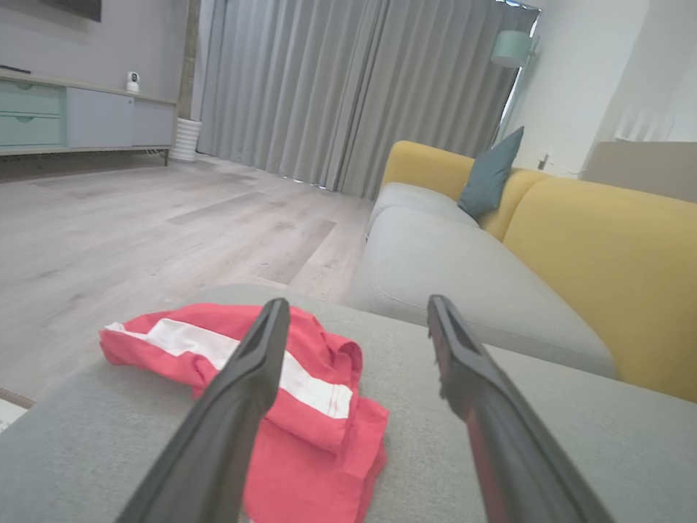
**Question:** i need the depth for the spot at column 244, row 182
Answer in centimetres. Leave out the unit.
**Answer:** 305.6

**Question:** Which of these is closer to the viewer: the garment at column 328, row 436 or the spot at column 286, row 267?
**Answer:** garment at column 328, row 436

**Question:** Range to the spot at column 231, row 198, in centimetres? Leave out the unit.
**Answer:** 246.5

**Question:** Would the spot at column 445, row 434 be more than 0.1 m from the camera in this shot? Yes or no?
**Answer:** yes

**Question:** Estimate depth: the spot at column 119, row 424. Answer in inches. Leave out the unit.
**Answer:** 10.6

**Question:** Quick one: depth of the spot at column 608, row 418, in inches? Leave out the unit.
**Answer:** 15.6

